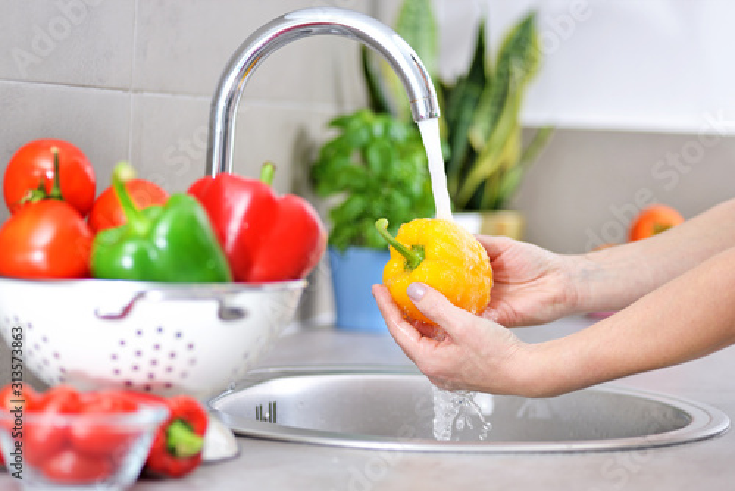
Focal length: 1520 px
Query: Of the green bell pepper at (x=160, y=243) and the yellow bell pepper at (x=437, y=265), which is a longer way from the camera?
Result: the yellow bell pepper
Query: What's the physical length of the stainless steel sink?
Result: 46 centimeters
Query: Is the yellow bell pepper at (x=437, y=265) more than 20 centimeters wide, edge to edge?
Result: nope
